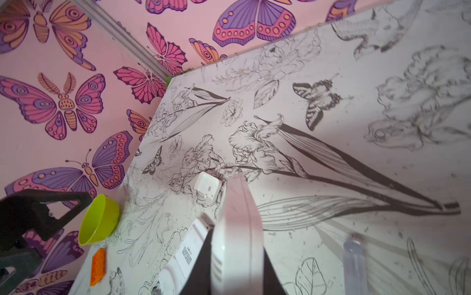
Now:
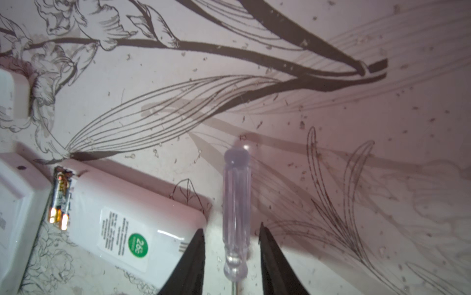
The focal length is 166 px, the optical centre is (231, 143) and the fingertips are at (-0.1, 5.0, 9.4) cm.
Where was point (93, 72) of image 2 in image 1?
[256, 183]
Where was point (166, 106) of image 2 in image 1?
[299, 207]
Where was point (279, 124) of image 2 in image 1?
[381, 231]
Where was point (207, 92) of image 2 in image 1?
[326, 203]
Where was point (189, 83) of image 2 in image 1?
[314, 196]
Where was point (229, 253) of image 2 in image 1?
out of view
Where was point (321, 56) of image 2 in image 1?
[405, 194]
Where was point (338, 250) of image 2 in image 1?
out of view
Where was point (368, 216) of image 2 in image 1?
out of view
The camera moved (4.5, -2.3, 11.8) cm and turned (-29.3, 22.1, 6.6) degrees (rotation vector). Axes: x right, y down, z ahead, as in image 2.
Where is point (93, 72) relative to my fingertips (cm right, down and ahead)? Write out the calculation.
In image 1: (256, 183)
Lens distortion: small
Corrected for the turn = (256, 183) rotated by (29.3, -22.1, -6.6) degrees = (189, 96)
Disparity in x = 189 − 93 = 96 px
Pixels from centre = 189 − 231 = -42 px
Depth = (focal length × move right − pixels from centre × move ahead) / disparity = (166 × 4.5 − (-42) × 11.8) / 96 = (747 − (-495.6)) / 96 = 1242.6 / 96 = 12.9 cm
Right of the camera ≈ -10.8 cm
Down from the camera ≈ -5.2 cm
From the fingertips = (right, down, depth) − fingertips = (-10.8, -5.2, 12.9) − (-0.1, 5.0, 9.4) = (-10.7, -10.2, 3.5) cm
Would the fingertips close on that exact spot? no
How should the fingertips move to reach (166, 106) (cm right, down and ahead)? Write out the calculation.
In image 1: (299, 207)
Lens distortion: small
Corrected for the turn = (299, 207) rotated by (29.3, -22.1, -6.6) degrees = (230, 113)
Disparity in x = 230 − 166 = 64 px
Pixels from centre = 230 − 231 = -1 px
Depth = (focal length × move right − pixels from centre × move ahead) / disparity = (166 × 4.5 − (-1) × 11.8) / 64 = (747 − (-11.8)) / 64 = 758.8 / 64 = 11.9 cm
Right of the camera ≈ -4.6 cm
Down from the camera ≈ -2.5 cm
From the fingertips = (right, down, depth) − fingertips = (-4.6, -2.5, 11.9) − (-0.1, 5.0, 9.4) = (-4.5, -7.5, 2.5) cm
Would the fingertips close on that exact spot? no
